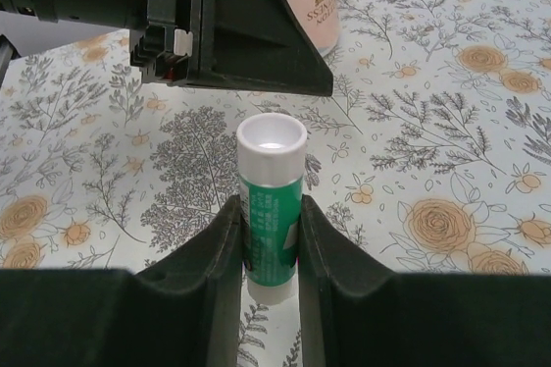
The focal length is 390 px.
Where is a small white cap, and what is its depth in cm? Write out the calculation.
Pixel: (272, 139)
Opposite edges: (272, 113), (272, 186)
Size in pixels = 186 - 113 = 73 px
Physical size ≈ 2.1 cm
Depth = focal length * physical size / size in pixels = 390 * 2.1 / 73 = 11.2 cm
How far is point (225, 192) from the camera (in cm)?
28.1
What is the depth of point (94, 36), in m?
0.51
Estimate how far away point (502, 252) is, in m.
0.22
